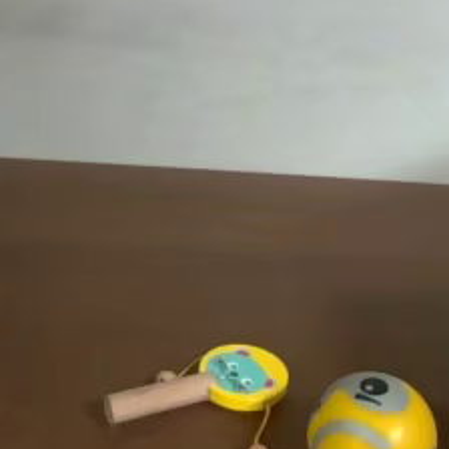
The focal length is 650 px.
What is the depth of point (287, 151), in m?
0.613
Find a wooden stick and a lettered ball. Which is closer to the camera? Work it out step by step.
Wooden stick: pixel (159, 397), depth: about 33.1 cm
Lettered ball: pixel (373, 429), depth: about 27.3 cm
Compare the depths: 27.3 < 33.1
Closer to the camera: lettered ball
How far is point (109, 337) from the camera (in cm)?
38.9
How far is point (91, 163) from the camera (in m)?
0.602
